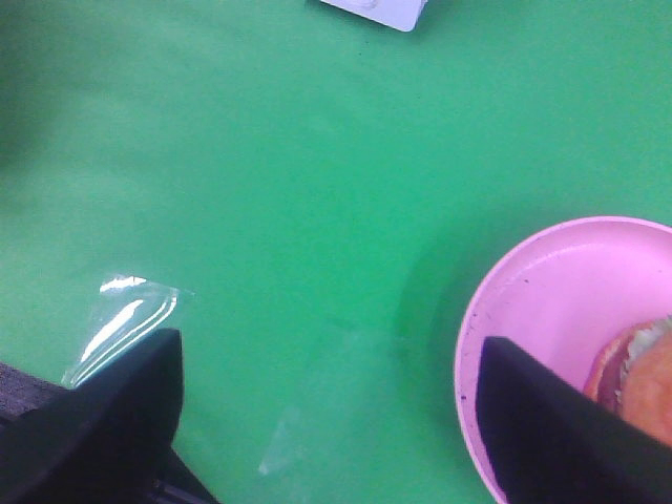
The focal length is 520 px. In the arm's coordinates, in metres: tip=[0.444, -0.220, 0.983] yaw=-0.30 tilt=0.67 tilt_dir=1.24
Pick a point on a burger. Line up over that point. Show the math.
Burger: at (643, 371)
Where the gripper would land: (318, 388)
Offset right in the picture ≈ 0.165 m
Offset up in the picture ≈ 0.007 m
Picture right, in the arm's axes = (cos(yaw), sin(yaw)) = (cos(-0.30), sin(-0.30)) = (0.955, -0.296)
Picture up, in the arm's axes = (-sin(yaw), cos(yaw)) = (0.296, 0.955)
Move = offset right × picture right + offset up × picture up = 0.165 × (0.955, -0.296) + 0.007 × (0.296, 0.955) = (0.160, -0.042) m
Goal = tip + move = (0.444, -0.220) + (0.160, -0.042) = (0.604, -0.262) m
Distance to move = √(0.160² + (-0.042)²) = 0.165 m
Lined up before the move (within 0.02 m)? 0.165 ≥ 0.02, so no
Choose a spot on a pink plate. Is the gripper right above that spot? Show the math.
Pink plate: at (546, 295)
Where the gripper would land: (318, 388)
Offset right in the picture ≈ 0.152 m
Offset up in the picture ≈ 0.060 m
Picture right, in the arm's axes = (cos(yaw), sin(yaw)) = (cos(-0.30), sin(-0.30)) = (0.955, -0.296)
Picture up, in the arm's axes = (-sin(yaw), cos(yaw)) = (0.296, 0.955)
Move = offset right × picture right + offset up × picture up = 0.152 × (0.955, -0.296) + 0.060 × (0.296, 0.955) = (0.163, 0.012) m
Goal = tip + move = (0.444, -0.220) + (0.163, 0.012) = (0.607, -0.208) m
Distance to move = √(0.163² + 0.012²) = 0.163 m
Lined up (within 0.02 m)? 0.163 ≥ 0.02, so no
